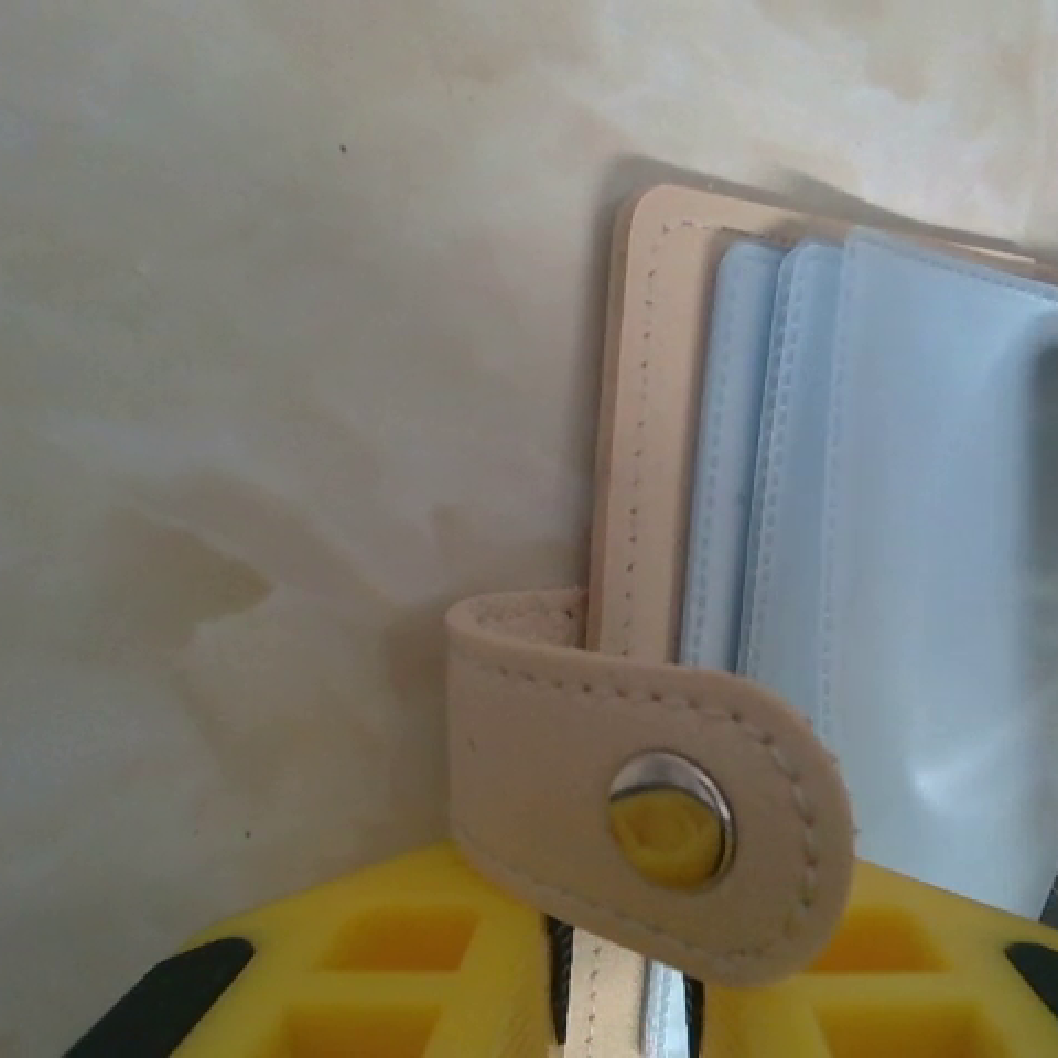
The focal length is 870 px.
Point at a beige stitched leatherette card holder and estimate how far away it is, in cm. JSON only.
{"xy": [565, 682], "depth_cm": 6.5}
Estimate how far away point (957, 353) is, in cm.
9.8
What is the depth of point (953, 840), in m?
0.107
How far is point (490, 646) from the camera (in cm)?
7.0
